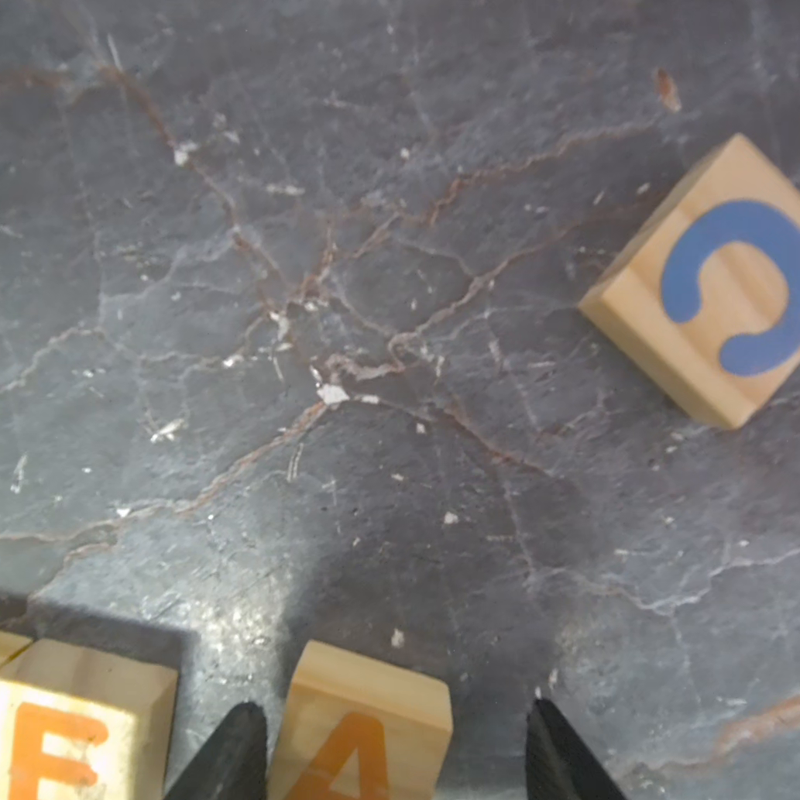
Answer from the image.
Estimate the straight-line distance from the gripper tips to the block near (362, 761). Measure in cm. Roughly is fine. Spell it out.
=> One centimetre.
